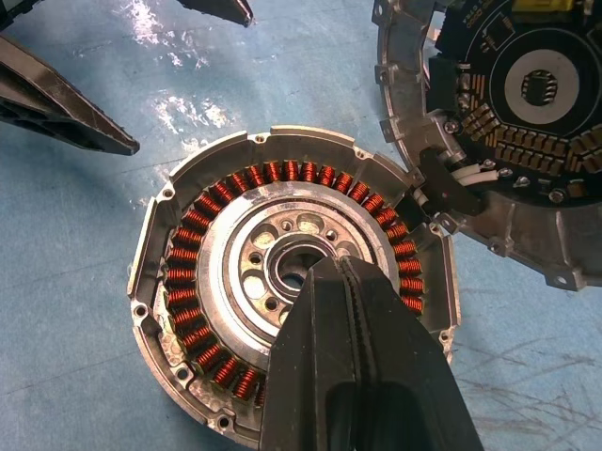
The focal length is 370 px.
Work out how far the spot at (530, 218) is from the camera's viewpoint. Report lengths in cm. Looking through the camera, the spot at (530, 218) is about 9.3 cm away.
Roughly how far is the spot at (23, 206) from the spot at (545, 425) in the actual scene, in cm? The distance of the spot at (23, 206) from the spot at (545, 425) is about 20.3 cm.
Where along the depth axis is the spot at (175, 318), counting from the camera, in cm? The camera is separated from the spot at (175, 318) by 10.4 cm.
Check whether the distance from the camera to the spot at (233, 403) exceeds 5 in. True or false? false
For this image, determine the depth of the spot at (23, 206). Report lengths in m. The spot at (23, 206) appears at a camera distance of 0.133 m.
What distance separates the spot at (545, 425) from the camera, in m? Measured from the camera, the spot at (545, 425) is 0.131 m away.
